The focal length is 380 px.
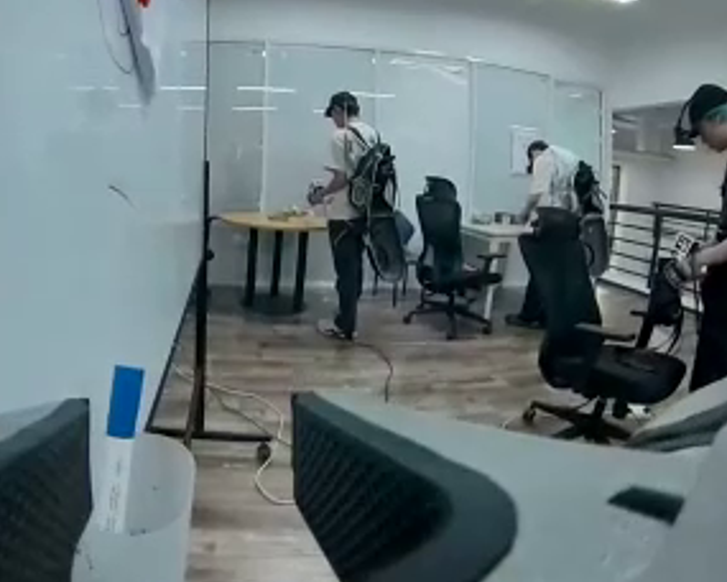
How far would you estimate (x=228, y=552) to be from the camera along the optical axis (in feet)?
3.657

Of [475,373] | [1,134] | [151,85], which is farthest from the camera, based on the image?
[475,373]

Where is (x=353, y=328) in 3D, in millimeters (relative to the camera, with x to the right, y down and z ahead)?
(-68, 263, 2883)

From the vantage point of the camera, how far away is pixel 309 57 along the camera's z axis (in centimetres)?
317.2

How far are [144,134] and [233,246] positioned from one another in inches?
123.95

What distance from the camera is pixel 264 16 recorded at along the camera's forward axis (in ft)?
9.634

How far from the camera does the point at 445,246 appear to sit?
118.11 inches

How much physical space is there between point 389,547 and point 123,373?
165mm

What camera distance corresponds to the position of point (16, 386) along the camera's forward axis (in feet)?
0.356

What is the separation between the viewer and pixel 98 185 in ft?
0.599

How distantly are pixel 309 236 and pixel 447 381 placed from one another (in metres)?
1.674

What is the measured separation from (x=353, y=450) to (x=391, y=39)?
402.9 cm

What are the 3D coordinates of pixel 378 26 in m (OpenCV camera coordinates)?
(0.322, -2.419, 3.266)

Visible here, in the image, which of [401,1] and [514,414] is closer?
[514,414]

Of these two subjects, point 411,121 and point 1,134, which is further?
point 411,121

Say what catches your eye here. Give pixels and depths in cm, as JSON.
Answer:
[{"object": "marker", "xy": [118, 447], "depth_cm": 16.9}]

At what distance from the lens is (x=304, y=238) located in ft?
10.369

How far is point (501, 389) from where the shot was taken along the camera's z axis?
250.9 centimetres
